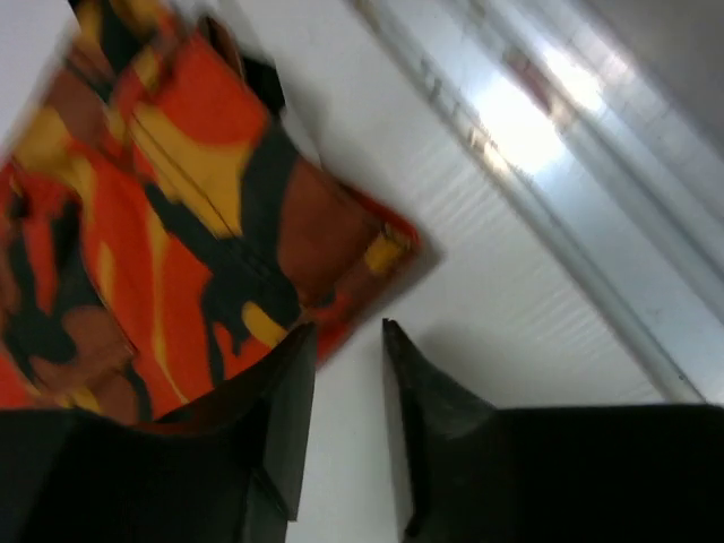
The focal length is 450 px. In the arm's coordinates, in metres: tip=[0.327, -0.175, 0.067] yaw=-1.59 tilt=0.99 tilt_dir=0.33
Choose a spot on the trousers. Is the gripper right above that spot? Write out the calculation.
Trousers: pixel (170, 203)
Going straight down, the gripper lands at: (389, 325)
Gap right in the image ~ -0.071 m
Gap up in the image ~ 0.049 m
Image right, in the arm's axes = (cos(yaw), sin(yaw)) = (cos(-1.59), sin(-1.59)) = (-0.019, -1.000)
Image up, in the arm's axes = (-sin(yaw), cos(yaw)) = (1.000, -0.019)
Move = gap right * image right + gap up * image up = -0.071 * (-0.019, -1.000) + 0.049 * (1.000, -0.019) = (0.050, 0.070) m
New position = tip + move = (0.327, -0.175) + (0.050, 0.070) = (0.377, -0.105) m
Distance to move = sqrt(0.050**2 + 0.070**2) = 0.086 m
Lined up (within 0.02 m)? 0.086 >= 0.02, so no
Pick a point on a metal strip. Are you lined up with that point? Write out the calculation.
Metal strip: pixel (588, 216)
Going straight down, the gripper lands at: (389, 325)
Gap right in the image ~ 0.072 m
Gap up in the image ~ 0.037 m
Image right, in the arm's axes = (cos(yaw), sin(yaw)) = (cos(-1.59), sin(-1.59)) = (-0.019, -1.000)
Image up, in the arm's axes = (-sin(yaw), cos(yaw)) = (1.000, -0.019)
Move = gap right * image right + gap up * image up = 0.072 * (-0.019, -1.000) + 0.037 * (1.000, -0.019) = (0.036, -0.073) m
New position = tip + move = (0.327, -0.175) + (0.036, -0.073) = (0.363, -0.248) m
Distance to move = sqrt(0.036**2 + (-0.073)**2) = 0.081 m
Lined up (within 0.02 m)? 0.081 >= 0.02, so no
